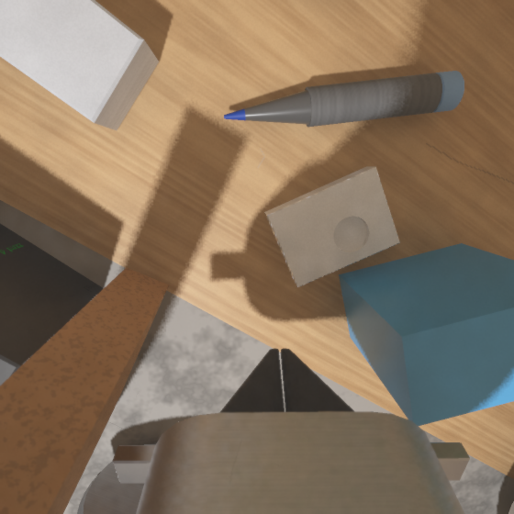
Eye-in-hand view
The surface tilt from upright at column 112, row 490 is 0°.
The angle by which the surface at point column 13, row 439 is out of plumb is 0°.
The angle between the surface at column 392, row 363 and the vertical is 0°.
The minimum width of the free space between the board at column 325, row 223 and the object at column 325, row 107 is 2.3cm.
